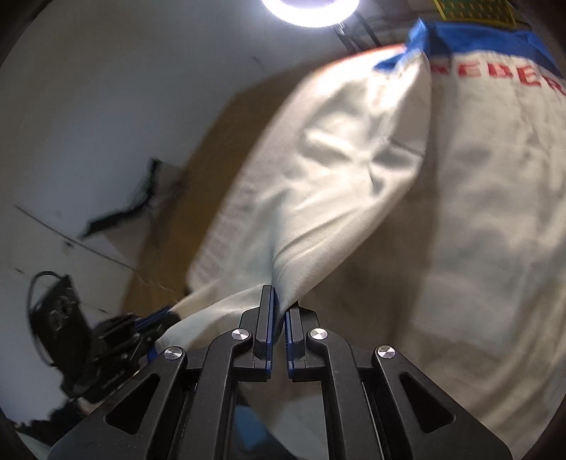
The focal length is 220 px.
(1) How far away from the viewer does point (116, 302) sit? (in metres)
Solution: 2.18
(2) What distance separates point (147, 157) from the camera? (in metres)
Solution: 1.87
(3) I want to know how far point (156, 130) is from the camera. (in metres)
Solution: 1.79
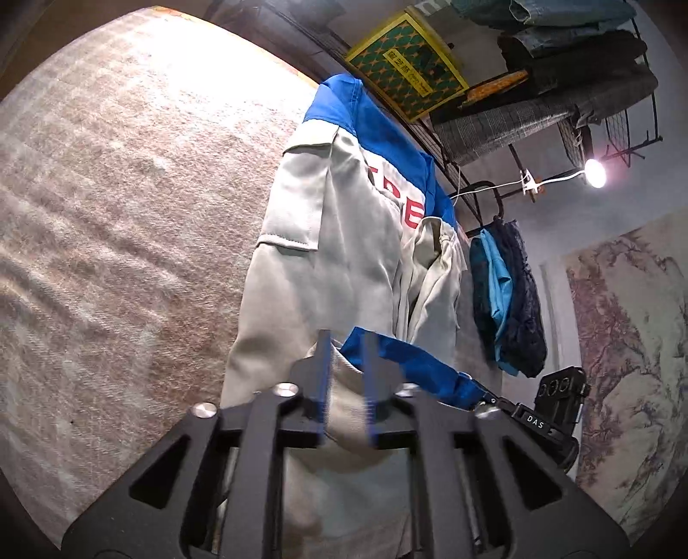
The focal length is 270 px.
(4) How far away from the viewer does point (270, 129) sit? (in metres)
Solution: 0.25
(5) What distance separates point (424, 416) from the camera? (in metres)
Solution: 0.07
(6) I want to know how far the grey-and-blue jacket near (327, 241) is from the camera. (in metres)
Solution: 0.21
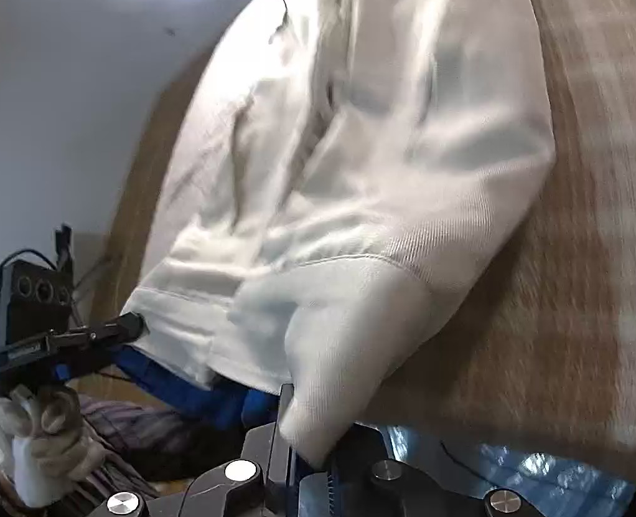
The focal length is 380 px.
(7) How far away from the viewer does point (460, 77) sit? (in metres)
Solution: 0.14
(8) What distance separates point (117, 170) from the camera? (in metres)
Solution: 2.25
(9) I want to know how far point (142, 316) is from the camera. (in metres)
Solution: 0.26
